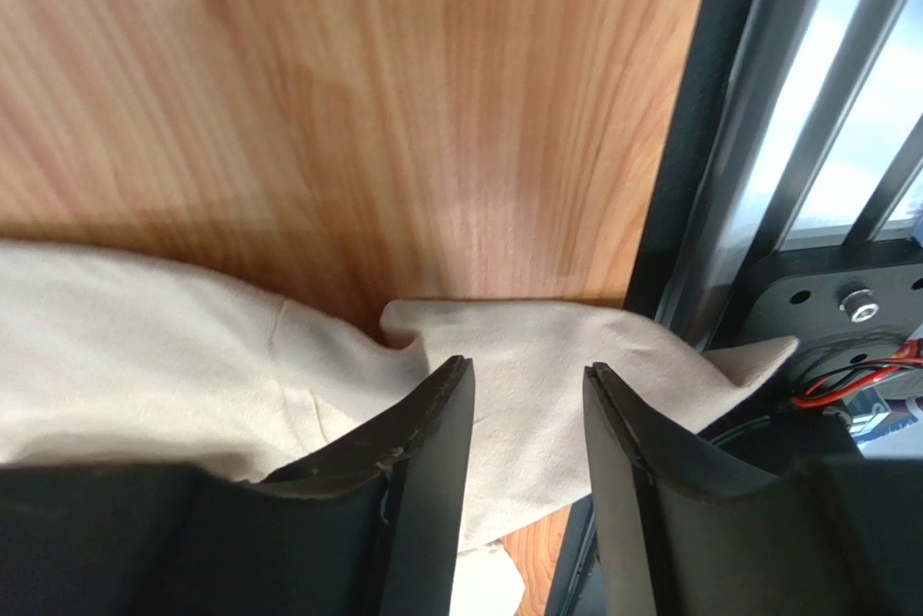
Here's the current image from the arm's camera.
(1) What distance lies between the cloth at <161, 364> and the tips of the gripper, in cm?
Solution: I'd put it at 9.7 cm.
